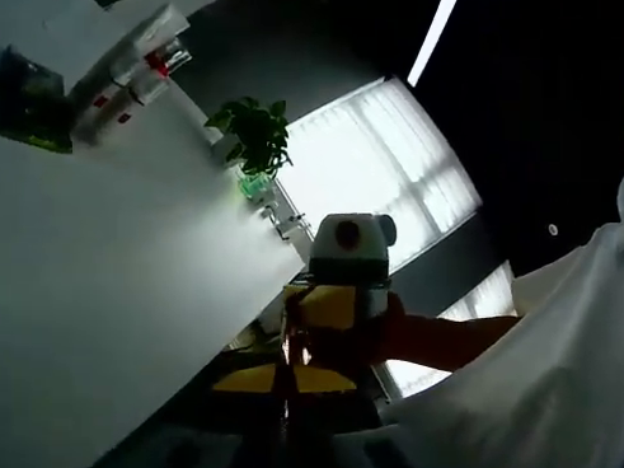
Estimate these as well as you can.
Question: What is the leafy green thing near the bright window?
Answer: It is a plant with green leaves.

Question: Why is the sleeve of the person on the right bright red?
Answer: The sleeve is not red; it is white.

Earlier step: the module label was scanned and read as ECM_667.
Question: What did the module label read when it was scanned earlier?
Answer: ECM_667

Question: Distance of the white table seen at column 60, row 281 from the lens in inches?
Answer: 5

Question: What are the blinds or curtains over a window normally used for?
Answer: Blocking or softening daylight

Question: How far do you reckon the white table seen at column 60, row 281 is from the surface at column 249, row 308 in inches?
Answer: 14

